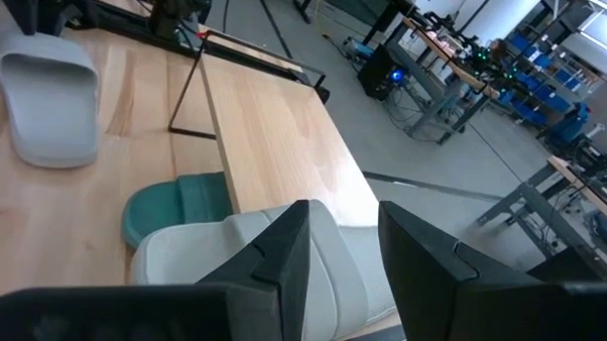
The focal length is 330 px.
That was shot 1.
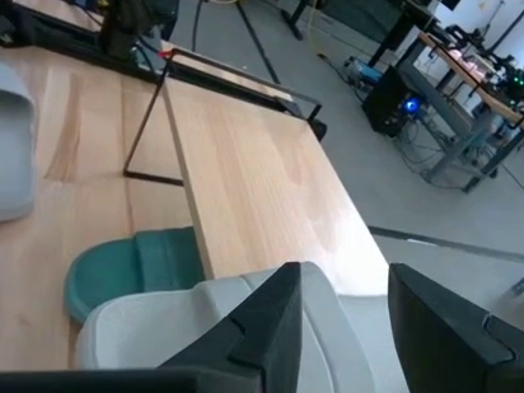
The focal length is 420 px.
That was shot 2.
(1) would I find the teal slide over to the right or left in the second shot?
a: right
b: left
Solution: b: left
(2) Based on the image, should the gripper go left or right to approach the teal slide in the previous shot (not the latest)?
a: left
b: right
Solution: a: left
